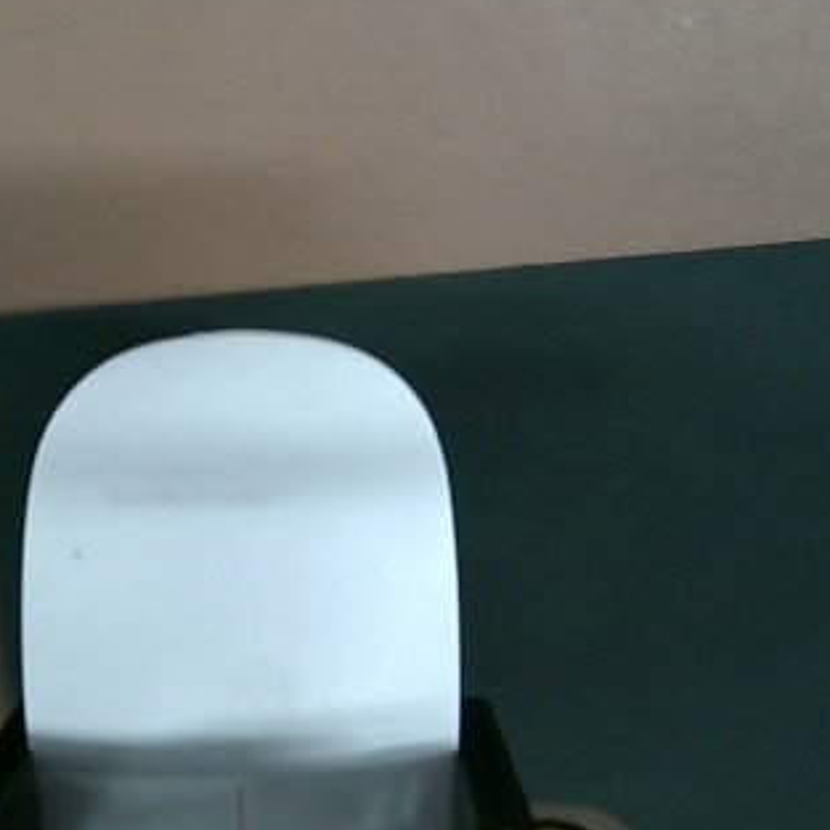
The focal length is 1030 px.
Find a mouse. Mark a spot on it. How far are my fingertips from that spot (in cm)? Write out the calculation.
Where the fingertips would meet: pixel (254, 747), depth ≈ 16.4 cm
Mouse: pixel (237, 640), depth ≈ 14.0 cm
Forward = object depth − fingertip depth = 14.0 − 16.4 = -2.4 cm
Right of the fingertips ≈ -0.1 cm
Down from the fingertips ≈ -2.4 cm
Distance = √(forward² + right² + down²) = √((-2.4)² + (-0.1)² + (-2.4)²) = 3.4 cm
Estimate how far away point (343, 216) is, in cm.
19.9
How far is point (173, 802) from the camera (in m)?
0.142
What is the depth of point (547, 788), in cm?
23.8
